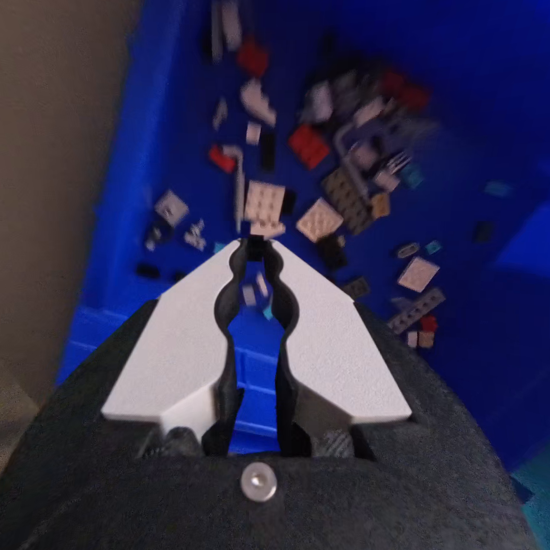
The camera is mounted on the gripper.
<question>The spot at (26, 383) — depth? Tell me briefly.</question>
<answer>Roughly 25.3cm from the viewpoint.</answer>
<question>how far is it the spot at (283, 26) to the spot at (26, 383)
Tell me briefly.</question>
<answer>roughly 33.1cm</answer>
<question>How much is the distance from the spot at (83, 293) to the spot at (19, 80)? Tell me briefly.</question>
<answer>I get 12.3cm.</answer>
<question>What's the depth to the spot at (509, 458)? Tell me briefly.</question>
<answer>Maybe 21.1cm.</answer>
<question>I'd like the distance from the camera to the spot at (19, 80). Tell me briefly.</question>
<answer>The spot at (19, 80) sits about 16.0cm away.</answer>
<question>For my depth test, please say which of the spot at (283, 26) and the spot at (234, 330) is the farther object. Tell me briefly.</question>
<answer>The spot at (234, 330).</answer>
